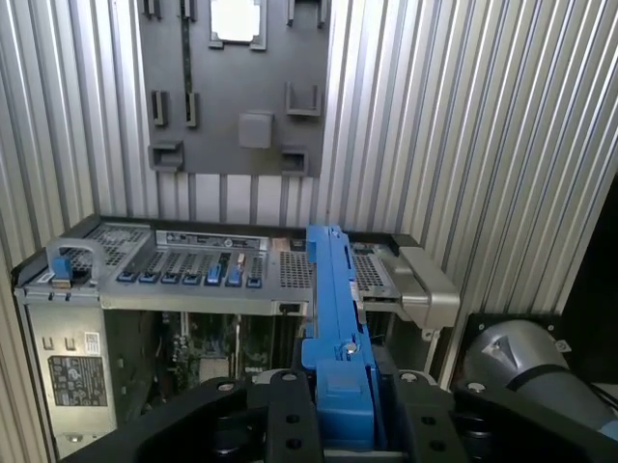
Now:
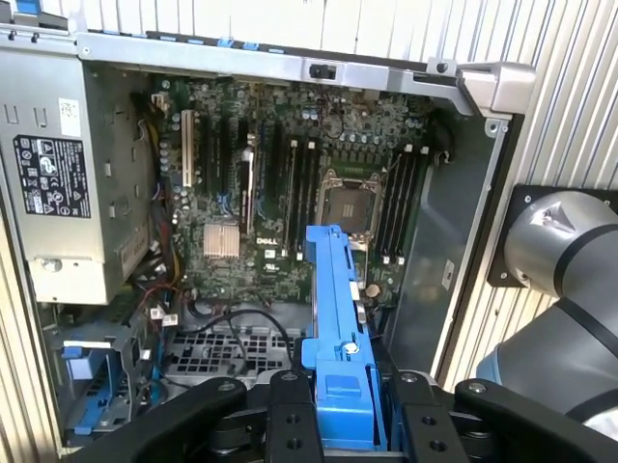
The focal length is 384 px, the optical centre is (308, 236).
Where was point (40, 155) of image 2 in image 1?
[68, 368]
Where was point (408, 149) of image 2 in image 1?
hidden
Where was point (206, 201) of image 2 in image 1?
[201, 341]
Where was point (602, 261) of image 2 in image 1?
[535, 401]
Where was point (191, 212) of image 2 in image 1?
[189, 350]
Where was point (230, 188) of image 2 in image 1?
[221, 331]
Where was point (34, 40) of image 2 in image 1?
[67, 299]
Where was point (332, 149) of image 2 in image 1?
hidden
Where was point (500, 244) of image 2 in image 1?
[459, 360]
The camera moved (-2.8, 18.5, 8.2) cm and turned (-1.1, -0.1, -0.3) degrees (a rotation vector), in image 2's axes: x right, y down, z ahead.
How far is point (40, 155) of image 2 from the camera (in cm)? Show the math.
Same point in image 1: (68, 368)
Lens distortion: small
With the camera's turn undone = (68, 368) rotated by (1.1, 0.1, 0.3) degrees = (70, 358)
Parallax in y = 358 − 155 = 203 px
Pixels from centre = 358 − 236 = 122 px
Depth = (focal length × move down − pixels from centre × move ahead) ÷ parallax = (384 × 18.5 − 122 × 8.2) ÷ 203 = (7104 − 1000.4) ÷ 203 = 6103.6 ÷ 203 = 30.1 cm
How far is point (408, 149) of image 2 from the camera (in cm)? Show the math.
Same point in image 1: hidden, so can't triangulate
Estimated depth ≈ 44.7 cm
